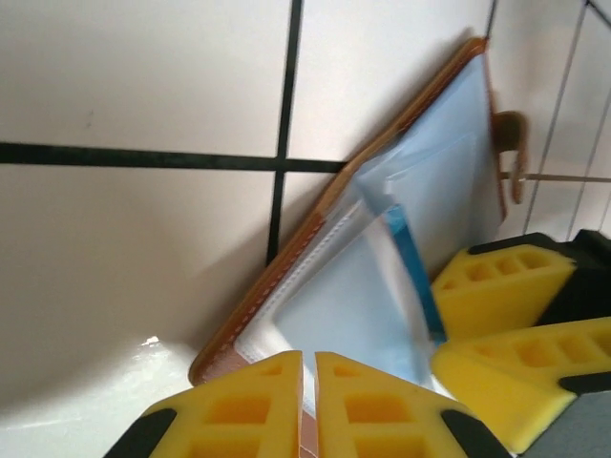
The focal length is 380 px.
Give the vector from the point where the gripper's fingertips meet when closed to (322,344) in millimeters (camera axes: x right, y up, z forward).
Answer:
(5, -2, 28)

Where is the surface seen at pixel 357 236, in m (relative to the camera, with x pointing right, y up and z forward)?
(0.017, -0.002, 0.119)

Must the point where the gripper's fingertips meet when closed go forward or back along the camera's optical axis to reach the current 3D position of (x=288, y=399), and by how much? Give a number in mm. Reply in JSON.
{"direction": "back", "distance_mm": 26}

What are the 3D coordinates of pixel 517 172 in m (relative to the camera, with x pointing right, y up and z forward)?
(0.113, 0.031, 0.199)

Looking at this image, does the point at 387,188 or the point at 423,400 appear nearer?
the point at 423,400

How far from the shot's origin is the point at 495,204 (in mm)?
201

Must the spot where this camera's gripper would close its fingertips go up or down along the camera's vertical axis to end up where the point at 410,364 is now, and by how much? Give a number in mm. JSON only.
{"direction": "down", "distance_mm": 20}

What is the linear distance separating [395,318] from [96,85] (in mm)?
117

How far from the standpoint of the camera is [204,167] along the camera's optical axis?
0.093m

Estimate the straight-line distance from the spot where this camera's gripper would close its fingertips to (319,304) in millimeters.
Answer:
26

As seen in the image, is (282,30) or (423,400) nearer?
(423,400)

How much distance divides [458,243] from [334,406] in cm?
13.9

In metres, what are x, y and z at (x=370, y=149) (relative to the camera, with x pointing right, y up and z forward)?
(0.023, 0.028, 0.127)

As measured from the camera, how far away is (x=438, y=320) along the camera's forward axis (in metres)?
0.150

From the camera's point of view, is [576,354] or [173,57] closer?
[173,57]

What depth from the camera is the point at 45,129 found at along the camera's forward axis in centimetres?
7.1

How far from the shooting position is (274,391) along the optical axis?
0.071 metres

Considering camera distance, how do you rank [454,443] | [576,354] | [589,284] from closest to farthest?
[454,443]
[576,354]
[589,284]

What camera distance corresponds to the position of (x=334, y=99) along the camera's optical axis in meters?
0.113

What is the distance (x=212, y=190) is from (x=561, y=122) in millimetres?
239

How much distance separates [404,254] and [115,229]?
90 mm

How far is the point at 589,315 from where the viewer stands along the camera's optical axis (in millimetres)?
161

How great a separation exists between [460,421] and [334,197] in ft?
0.241

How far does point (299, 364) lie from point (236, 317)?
2.9 cm

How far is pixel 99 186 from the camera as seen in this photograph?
79mm

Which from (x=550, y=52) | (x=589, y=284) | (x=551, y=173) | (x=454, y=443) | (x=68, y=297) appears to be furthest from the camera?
(x=551, y=173)

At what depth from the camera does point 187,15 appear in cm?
8.1
